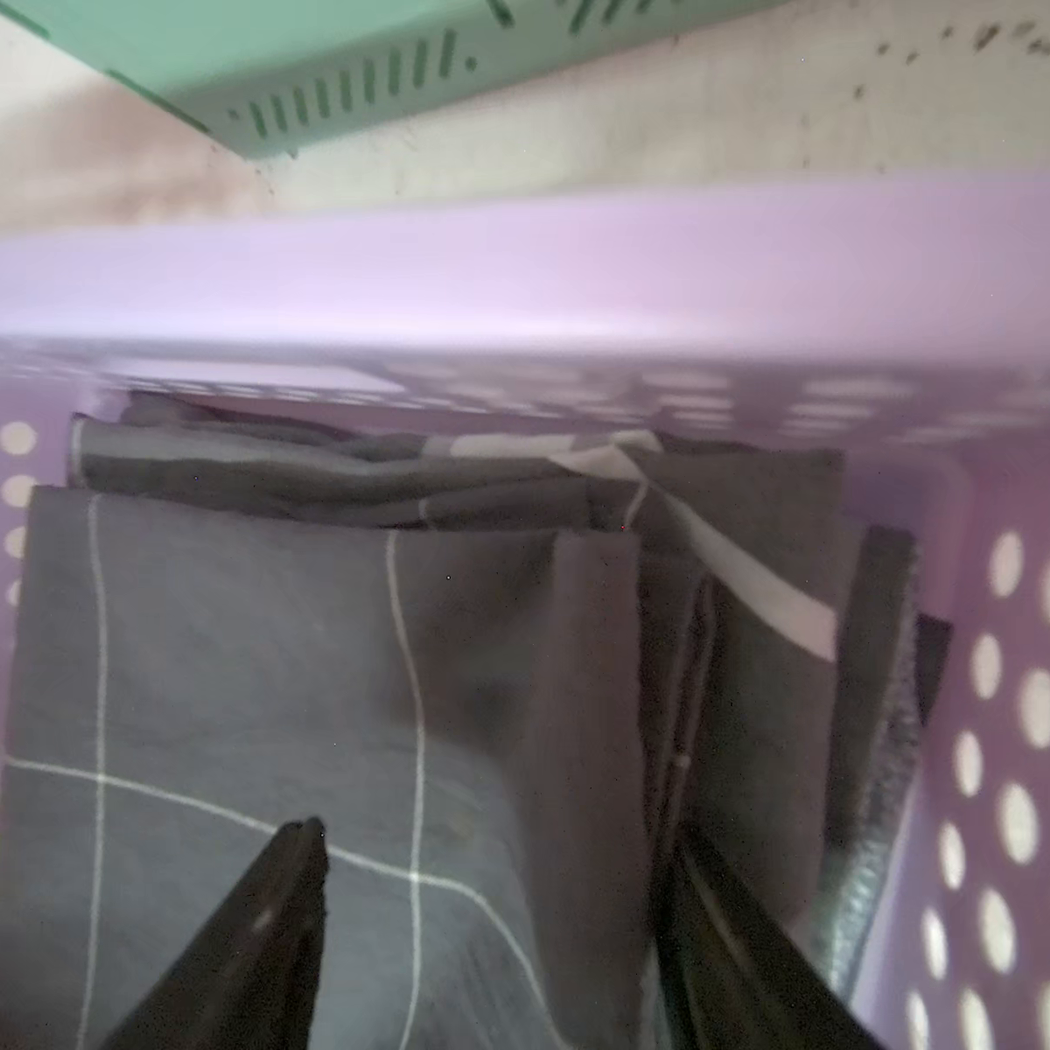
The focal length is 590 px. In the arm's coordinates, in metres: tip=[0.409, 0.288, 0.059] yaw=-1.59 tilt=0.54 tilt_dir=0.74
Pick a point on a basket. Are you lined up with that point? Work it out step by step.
Basket: pixel (276, 74)
Going straight down, the gripper lands at: (574, 763)
Offset right in the image ~ -0.063 m
Offset up in the image ~ 0.137 m
Image right, in the arm's axes = (cos(yaw), sin(yaw)) = (cos(-1.59), sin(-1.59)) = (-0.019, -1.000)
Image up, in the arm's axes = (-sin(yaw), cos(yaw)) = (1.000, -0.019)
Move = offset right * image right + offset up * image up = -0.063 * (-0.019, -1.000) + 0.137 * (1.000, -0.019) = (0.138, 0.060) m
New position = tip + move = (0.409, 0.288) + (0.138, 0.060) = (0.547, 0.348) m
Length of the move = sqrt(0.138**2 + 0.060**2) = 0.150 m
Lined up (within 0.02 m)? 0.150 >= 0.02, so no
